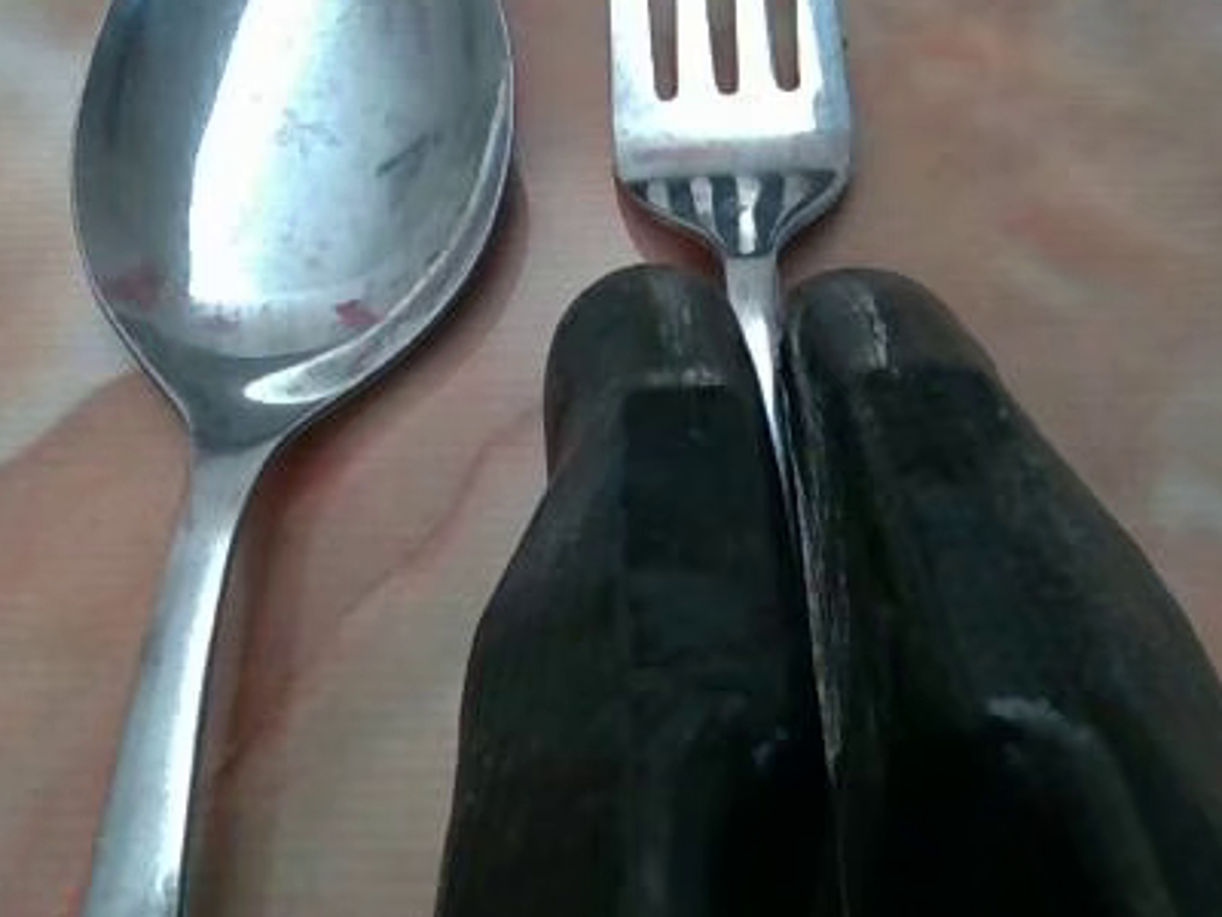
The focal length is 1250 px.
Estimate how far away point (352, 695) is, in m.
0.10
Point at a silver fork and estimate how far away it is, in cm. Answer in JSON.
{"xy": [746, 163], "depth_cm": 12.9}
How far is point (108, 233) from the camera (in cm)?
11.3
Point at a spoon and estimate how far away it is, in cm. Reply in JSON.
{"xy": [291, 151], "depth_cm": 11.2}
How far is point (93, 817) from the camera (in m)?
0.09
